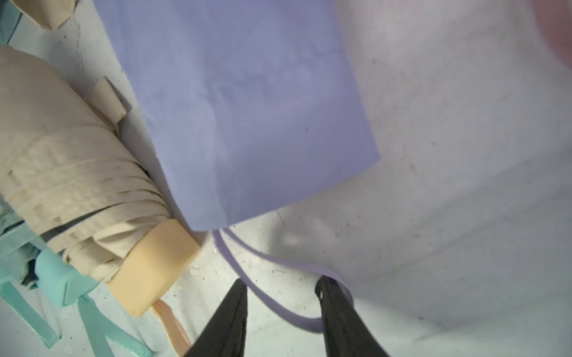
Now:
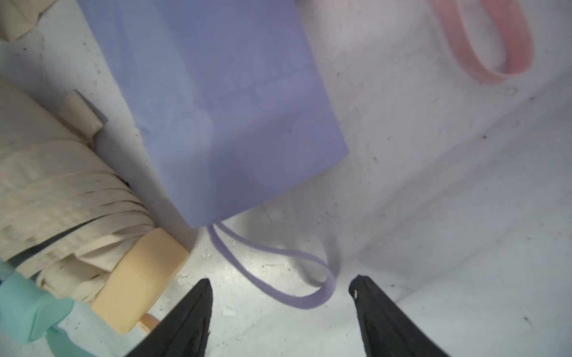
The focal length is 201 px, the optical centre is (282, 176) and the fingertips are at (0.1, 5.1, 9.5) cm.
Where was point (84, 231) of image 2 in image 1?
[100, 217]
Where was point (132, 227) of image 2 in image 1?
[145, 216]
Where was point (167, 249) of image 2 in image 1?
[177, 241]
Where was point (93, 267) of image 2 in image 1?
[109, 252]
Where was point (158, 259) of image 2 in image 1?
[168, 251]
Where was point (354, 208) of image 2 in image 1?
[381, 222]
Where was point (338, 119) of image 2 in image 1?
[370, 116]
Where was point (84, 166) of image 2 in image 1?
[106, 153]
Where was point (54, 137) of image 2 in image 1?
[82, 123]
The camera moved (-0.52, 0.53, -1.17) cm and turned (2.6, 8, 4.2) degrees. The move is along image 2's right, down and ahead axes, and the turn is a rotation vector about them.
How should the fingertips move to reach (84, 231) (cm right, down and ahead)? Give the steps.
Match in image 1: (100, 217)
Lens distortion: small
Without the rotation = (100, 217) rotated by (-2.6, -8, -4.2) degrees = (43, 251)
Disparity in x = 43 - 84 = -41 px
Pixels from centre = 43 - 282 = -239 px
Depth = (focal length * move right - pixels from centre * move ahead) / disparity = (201 * (-0.52) - (-239) * (-1.17)) / (-41) = (-104.52 - 279.63) / (-41) = -384.15 / (-41) = 9.4 cm
Right of the camera: about -9.3 cm
Down from the camera: about 2.4 cm
From the fingertips = (right, down, depth) - fingertips = (-9.3, 2.4, 9.4) - (0.1, 5.1, 9.5) = (-9.4, -2.7, -0.1) cm
Would closing now pinch that exact spot? no
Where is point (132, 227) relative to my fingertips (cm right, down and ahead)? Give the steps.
Match in image 1: (145, 216)
Lens distortion: small
Without the rotation = (145, 216) rotated by (-2.6, -8, -4.2) degrees = (101, 243)
Disparity in x = 101 - 132 = -31 px
Pixels from centre = 101 - 282 = -181 px
Depth = (focal length * move right - pixels from centre * move ahead) / disparity = (201 * (-0.52) - (-181) * (-1.17)) / (-31) = (-104.52 - 211.77) / (-31) = -316.29 / (-31) = 10.2 cm
Right of the camera: about -7.6 cm
Down from the camera: about 2.4 cm
From the fingertips = (right, down, depth) - fingertips = (-7.6, 2.4, 10.2) - (0.1, 5.1, 9.5) = (-7.7, -2.7, 0.7) cm
Would closing now pinch that exact spot? no
